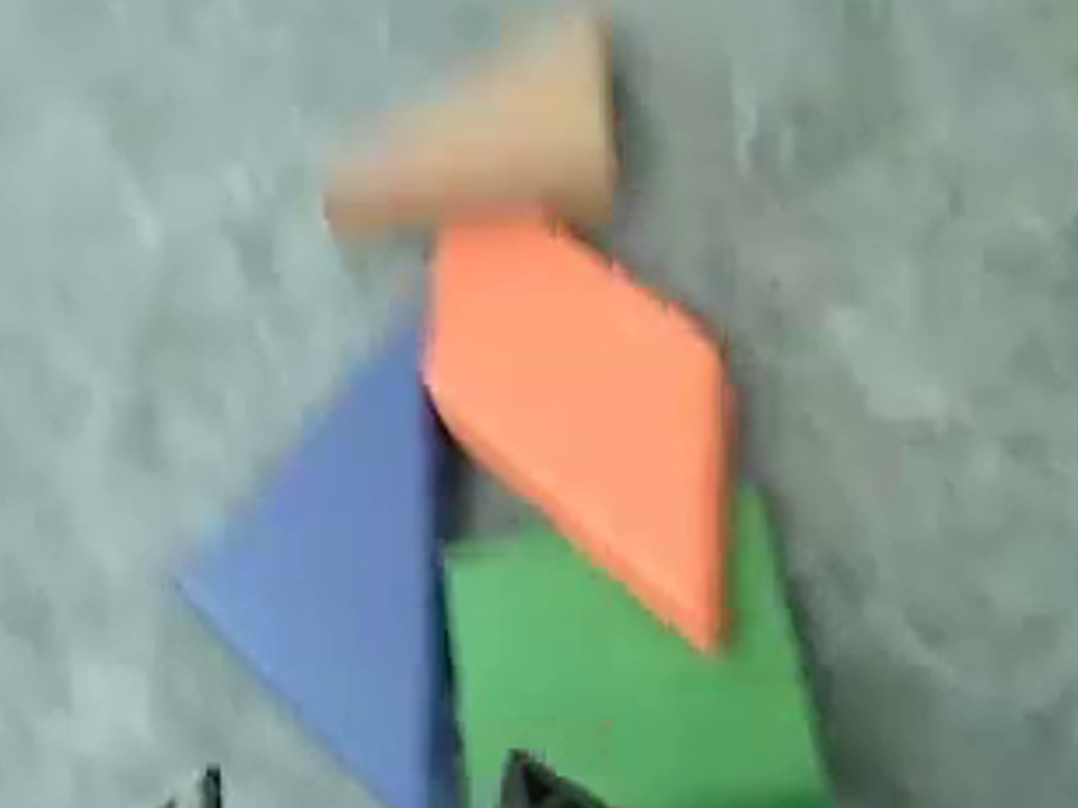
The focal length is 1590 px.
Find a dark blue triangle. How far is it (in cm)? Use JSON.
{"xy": [337, 571], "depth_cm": 17.8}
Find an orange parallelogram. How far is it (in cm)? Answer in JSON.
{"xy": [582, 407], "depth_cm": 17.1}
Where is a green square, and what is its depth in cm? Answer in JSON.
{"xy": [635, 704], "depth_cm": 16.0}
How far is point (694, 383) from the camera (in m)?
0.167
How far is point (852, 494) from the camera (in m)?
0.170
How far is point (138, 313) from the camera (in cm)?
20.8
